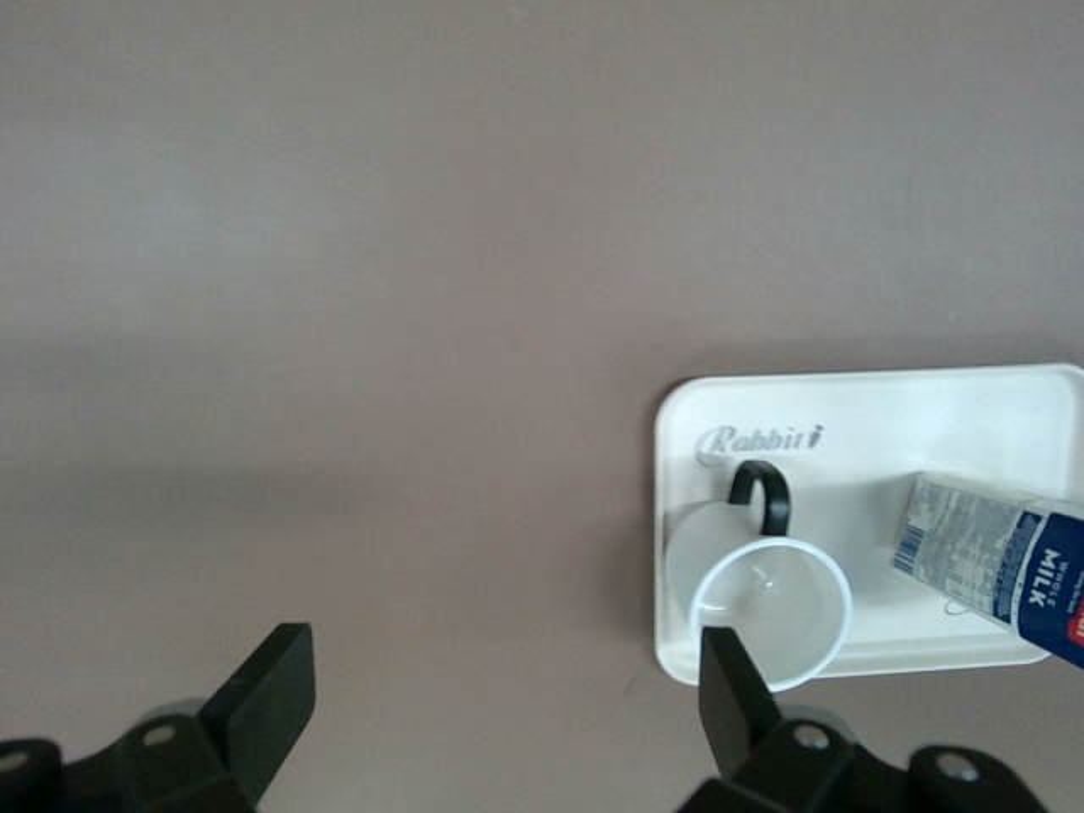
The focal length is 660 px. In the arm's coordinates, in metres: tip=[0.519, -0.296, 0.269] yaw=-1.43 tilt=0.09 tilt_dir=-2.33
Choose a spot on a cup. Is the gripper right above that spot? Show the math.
Cup: pixel (763, 597)
Going straight down, the gripper lands at: (507, 442)
Error right in the image ≈ 0.176 m
Error up in the image ≈ -0.118 m
Image right, in the arm's axes = (cos(yaw), sin(yaw)) = (cos(-1.43), sin(-1.43)) = (0.140, -0.990)
Image up, in the arm's axes = (-sin(yaw), cos(yaw)) = (0.990, 0.140)
Move = error right * image right + error up * image up = 0.176 * (0.140, -0.990) + (-0.118) * (0.990, 0.140) = (-0.092, -0.191) m
Goal = tip + move = (0.519, -0.296) + (-0.092, -0.191) = (0.427, -0.487) m
Distance to move = sqrt((-0.092)^2 + (-0.191)^2) = 0.212 m
Lined up (within 0.02 m)? 0.212 >= 0.02, so no
